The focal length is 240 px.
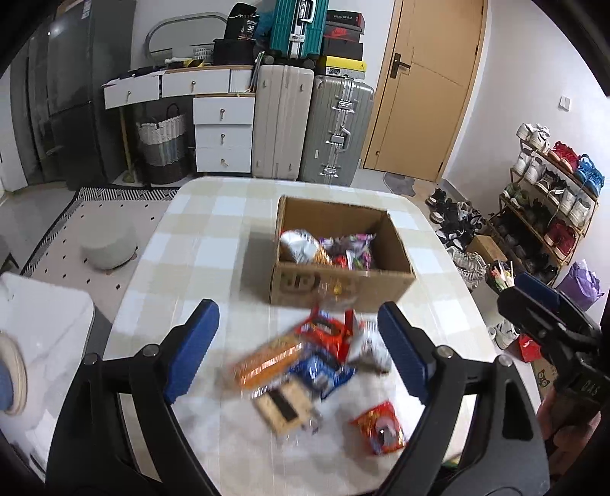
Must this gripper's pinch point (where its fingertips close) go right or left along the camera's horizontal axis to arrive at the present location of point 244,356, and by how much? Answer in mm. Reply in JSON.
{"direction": "left", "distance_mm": 87}

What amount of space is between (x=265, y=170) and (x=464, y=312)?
1521 millimetres

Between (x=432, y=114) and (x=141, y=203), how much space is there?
298.7 cm

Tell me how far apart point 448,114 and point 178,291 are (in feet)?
10.031

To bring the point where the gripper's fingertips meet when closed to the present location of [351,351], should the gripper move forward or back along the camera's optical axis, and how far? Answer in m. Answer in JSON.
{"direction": "forward", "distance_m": 0.189}

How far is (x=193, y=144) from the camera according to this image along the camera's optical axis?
160.5 centimetres

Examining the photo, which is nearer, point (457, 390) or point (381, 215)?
point (457, 390)

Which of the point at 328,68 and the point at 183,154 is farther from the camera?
the point at 183,154

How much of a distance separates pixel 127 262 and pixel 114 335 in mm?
920

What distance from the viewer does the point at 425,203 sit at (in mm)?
2134

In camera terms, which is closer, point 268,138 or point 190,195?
point 190,195

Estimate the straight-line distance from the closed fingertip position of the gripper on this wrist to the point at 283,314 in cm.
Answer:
29.5

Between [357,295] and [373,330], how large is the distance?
0.219 ft

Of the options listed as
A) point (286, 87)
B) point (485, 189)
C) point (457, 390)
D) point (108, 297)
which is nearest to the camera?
point (457, 390)

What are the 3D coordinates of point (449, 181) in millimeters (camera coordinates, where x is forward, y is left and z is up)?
(2682, -2068, 810)

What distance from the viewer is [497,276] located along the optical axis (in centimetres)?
84.5

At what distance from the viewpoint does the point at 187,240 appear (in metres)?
0.499

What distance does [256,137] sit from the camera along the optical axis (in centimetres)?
145.3

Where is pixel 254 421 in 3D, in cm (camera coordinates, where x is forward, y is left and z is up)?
(25.8, 6.5, -26.2)

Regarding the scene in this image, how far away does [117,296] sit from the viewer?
0.850 m

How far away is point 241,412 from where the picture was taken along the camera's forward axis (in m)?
0.266

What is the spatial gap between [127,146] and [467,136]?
3671 mm

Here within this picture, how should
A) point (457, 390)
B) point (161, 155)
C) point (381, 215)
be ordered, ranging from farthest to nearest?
point (161, 155), point (381, 215), point (457, 390)

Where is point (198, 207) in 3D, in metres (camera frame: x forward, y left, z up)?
(0.596, 0.274, 0.088)

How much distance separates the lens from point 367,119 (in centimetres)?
144.1

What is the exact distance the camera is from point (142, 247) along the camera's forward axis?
110.7 cm

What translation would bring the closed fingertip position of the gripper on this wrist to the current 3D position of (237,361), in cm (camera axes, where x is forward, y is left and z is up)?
(19.6, 9.7, -15.8)
